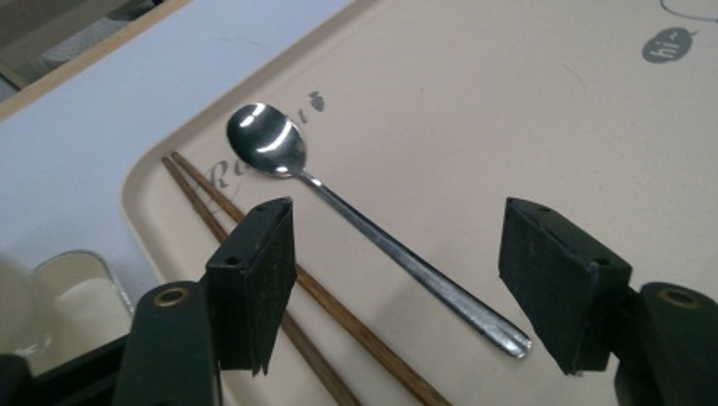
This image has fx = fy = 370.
Operator: which one is more distant the point at [38, 76] or the metal spoon at [373, 235]
Format: JSON
Robot: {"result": "point at [38, 76]"}
Operator: Out of the point at [36, 66] and the point at [95, 230], which one is the farther away? Format: JSON
Robot: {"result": "point at [36, 66]"}
Operator: Let me check the distance from the metal spoon at [373, 235] to the point at [38, 76]. I need it in centimeters. Format: JSON
Robot: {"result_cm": 152.8}
Operator: Looking at this photo, what's the depth of the point at [454, 313], in centimeters? Format: JSON
Robot: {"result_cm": 14.3}
Operator: From where the camera sits, does the point at [439, 301] lie nearer than the point at [441, 48]? Format: JSON
Robot: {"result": true}
Operator: Find the depth of the point at [303, 334]. I need it in centimeters. Format: JSON
Robot: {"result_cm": 14.7}
